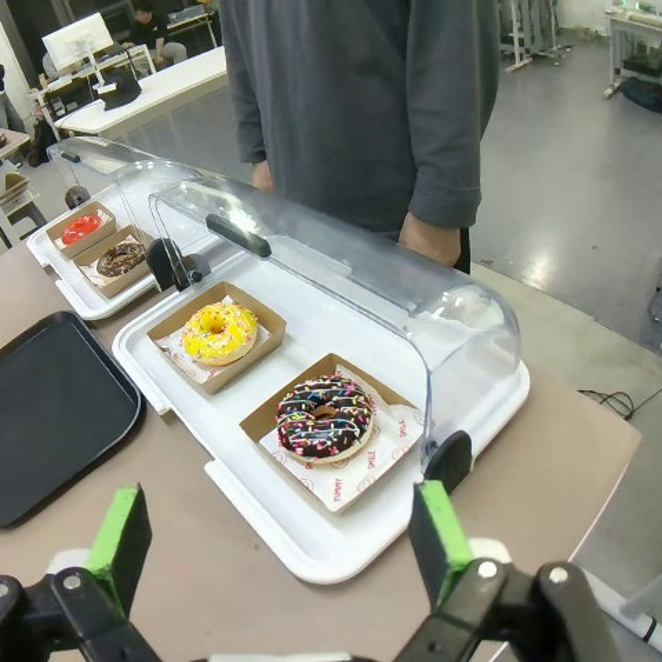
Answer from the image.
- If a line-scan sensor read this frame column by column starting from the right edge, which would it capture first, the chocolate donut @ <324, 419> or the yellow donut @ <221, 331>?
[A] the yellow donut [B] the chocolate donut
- [B]
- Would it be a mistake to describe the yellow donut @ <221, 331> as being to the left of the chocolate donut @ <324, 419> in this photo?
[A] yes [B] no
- [B]
